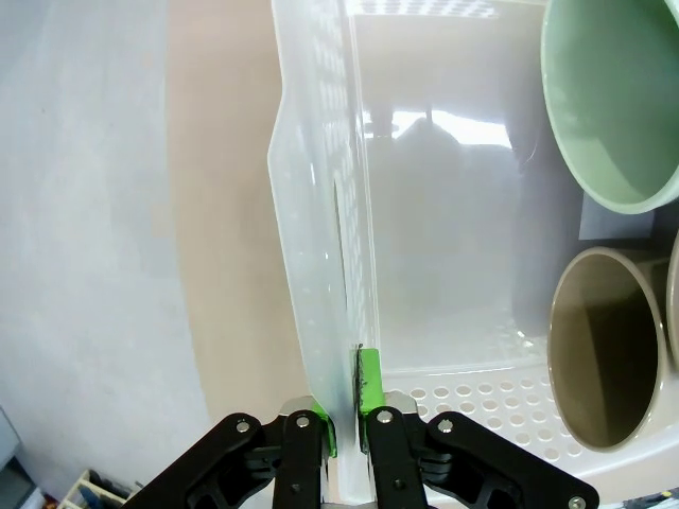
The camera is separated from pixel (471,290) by 19 centimetres.
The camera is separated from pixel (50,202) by 125 centimetres.
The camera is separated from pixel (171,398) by 152 centimetres.
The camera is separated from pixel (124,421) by 169 centimetres.
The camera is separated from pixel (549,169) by 16 centimetres.
